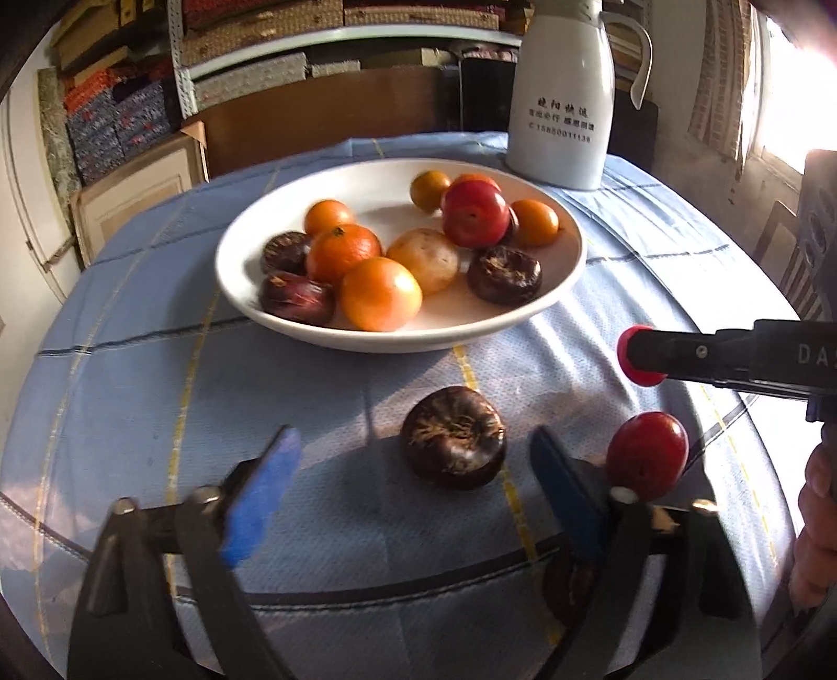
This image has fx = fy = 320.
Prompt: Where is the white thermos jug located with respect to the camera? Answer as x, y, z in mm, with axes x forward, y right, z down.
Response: (263, 173, -285)

